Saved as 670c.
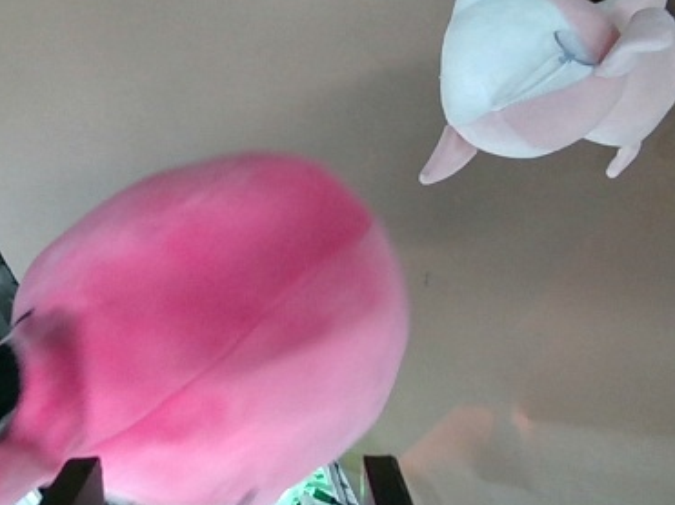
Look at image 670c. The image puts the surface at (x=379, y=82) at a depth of 640 millimetres.
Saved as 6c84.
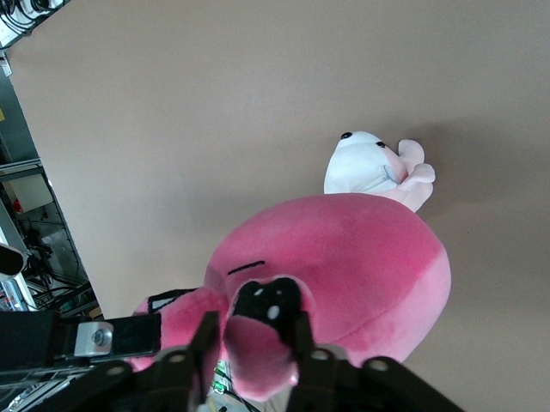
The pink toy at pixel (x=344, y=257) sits 179 millimetres from the camera.
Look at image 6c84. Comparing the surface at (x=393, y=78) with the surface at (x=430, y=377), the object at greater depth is the surface at (x=430, y=377).
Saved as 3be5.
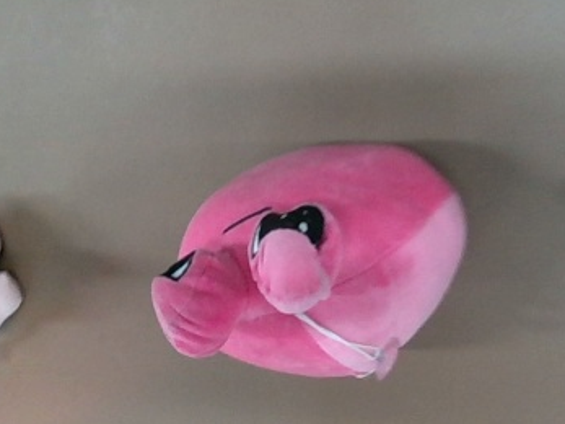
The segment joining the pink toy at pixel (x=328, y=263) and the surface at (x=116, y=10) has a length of 296 millimetres.
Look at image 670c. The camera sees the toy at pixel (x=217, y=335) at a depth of 336 millimetres.
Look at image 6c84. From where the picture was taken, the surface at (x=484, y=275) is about 497 millimetres away.
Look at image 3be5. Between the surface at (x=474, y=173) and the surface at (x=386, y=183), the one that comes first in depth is the surface at (x=386, y=183).
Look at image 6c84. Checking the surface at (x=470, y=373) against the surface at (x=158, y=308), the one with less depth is the surface at (x=158, y=308).
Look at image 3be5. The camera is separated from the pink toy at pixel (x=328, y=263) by 297 millimetres.
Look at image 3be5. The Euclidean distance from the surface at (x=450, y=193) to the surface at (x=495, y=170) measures 63 millimetres.
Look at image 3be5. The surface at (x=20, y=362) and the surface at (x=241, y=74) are 374 millimetres apart.
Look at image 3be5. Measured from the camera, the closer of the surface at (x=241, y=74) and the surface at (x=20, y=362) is the surface at (x=241, y=74).
